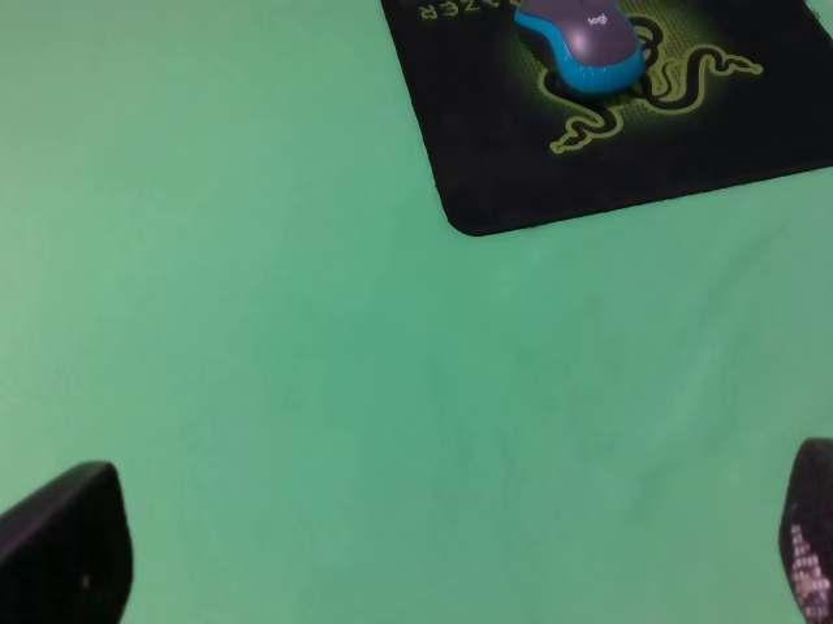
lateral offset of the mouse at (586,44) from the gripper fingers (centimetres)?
9.7 cm to the right
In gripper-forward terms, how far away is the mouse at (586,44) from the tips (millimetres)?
402 mm
